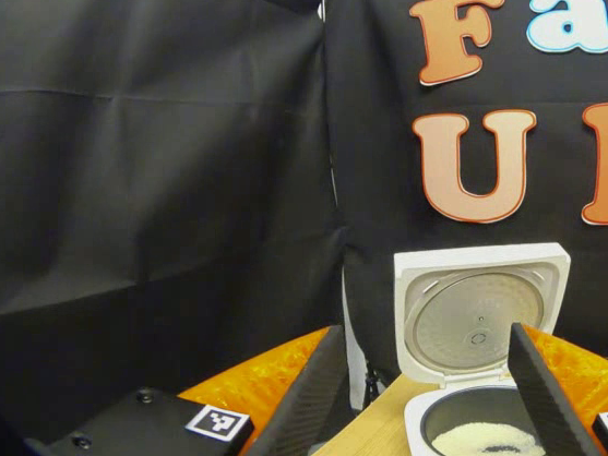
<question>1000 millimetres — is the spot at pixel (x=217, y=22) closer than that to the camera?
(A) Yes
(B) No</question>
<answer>A</answer>
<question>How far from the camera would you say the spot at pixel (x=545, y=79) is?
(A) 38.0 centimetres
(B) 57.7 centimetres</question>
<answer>B</answer>
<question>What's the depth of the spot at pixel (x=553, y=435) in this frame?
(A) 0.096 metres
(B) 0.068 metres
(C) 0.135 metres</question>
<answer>B</answer>
